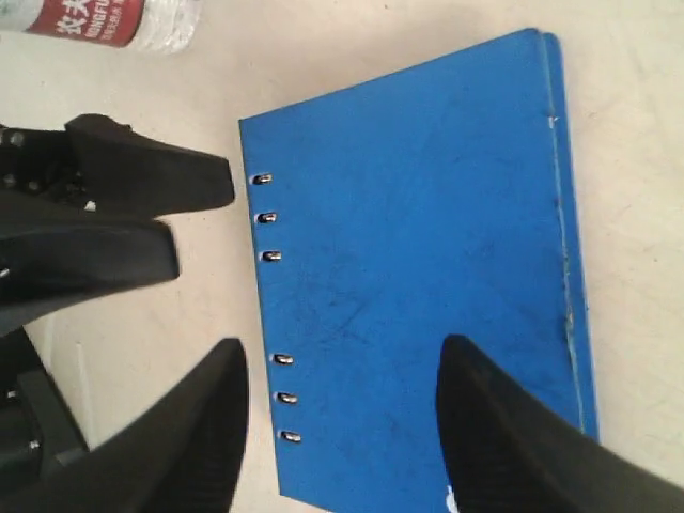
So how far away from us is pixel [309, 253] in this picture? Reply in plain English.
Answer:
Relative to the camera, pixel [309, 253] sits at a depth of 23.7 centimetres.
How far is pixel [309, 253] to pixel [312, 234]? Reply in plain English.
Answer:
Pixel [309, 253] and pixel [312, 234] are 0.9 centimetres apart.
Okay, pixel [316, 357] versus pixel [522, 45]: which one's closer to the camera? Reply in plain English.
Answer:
Of the two, pixel [316, 357] and pixel [522, 45], the one nearest the camera is pixel [522, 45].
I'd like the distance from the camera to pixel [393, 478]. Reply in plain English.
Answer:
Looking through the camera, pixel [393, 478] is about 21.4 centimetres away.
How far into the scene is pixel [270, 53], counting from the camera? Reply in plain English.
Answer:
The distance from the camera to pixel [270, 53] is 27.7 centimetres.
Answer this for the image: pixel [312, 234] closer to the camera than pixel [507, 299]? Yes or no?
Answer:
no
